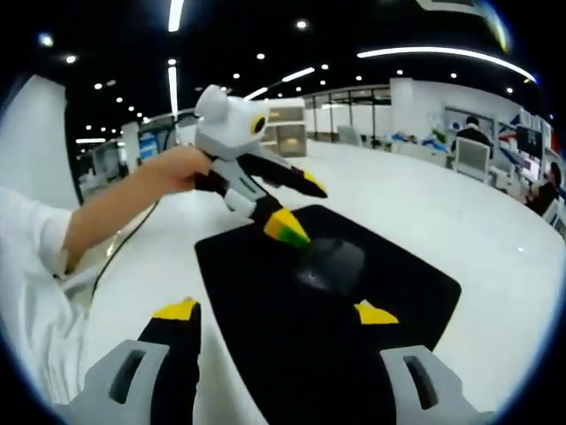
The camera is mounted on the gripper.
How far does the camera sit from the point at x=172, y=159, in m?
0.191 meters.
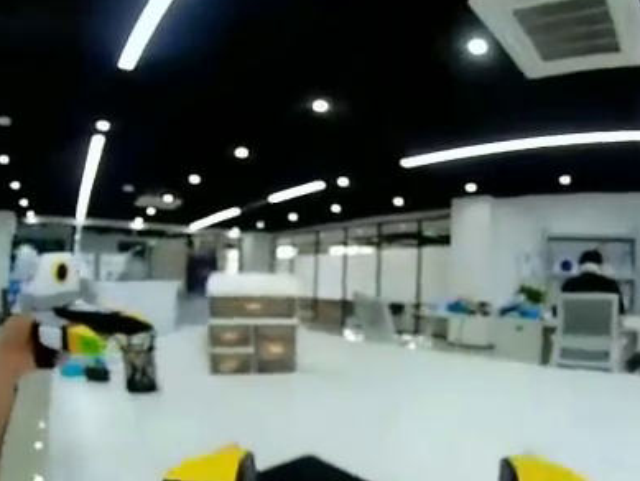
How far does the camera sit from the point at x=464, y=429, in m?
0.474 meters.
